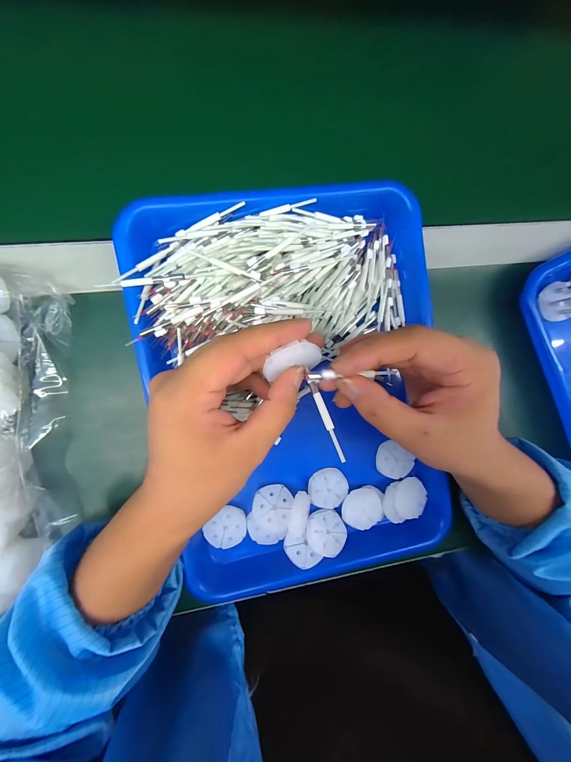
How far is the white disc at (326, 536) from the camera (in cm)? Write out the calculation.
Endpoints: (326, 509), (326, 558)
Real size ≈ 4.4 cm
Size in the image = 558 - 509 = 49 px
Focal length ≈ 280 px
Distance from the camera = focal length × real size / size in the image = 280 × 4.4 / 49 = 25.1 cm
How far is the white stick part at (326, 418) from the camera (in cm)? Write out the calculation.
Endpoints: (310, 374), (341, 462)
Real size ≈ 5.8 cm
Size in the image = √((341 - 310)² + (462 - 374)²) = 93 px
Distance from the camera = focal length × real size / size in the image = 280 × 5.8 / 93 = 17.5 cm
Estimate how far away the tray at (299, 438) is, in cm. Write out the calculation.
Endpoints: (256, 189), (330, 577)
Real size ≈ 34.2 cm
Size in the image = √((330 - 256)² + (577 - 189)²) = 395 px
Distance from the camera = focal length × real size / size in the image = 280 × 34.2 / 395 = 24.2 cm
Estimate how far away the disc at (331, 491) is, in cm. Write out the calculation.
Endpoints: (328, 467), (328, 509)
Real size ≈ 3.9 cm
Size in the image = 509 - 467 = 42 px
Distance from the camera = focal length × real size / size in the image = 280 × 3.9 / 42 = 26.0 cm
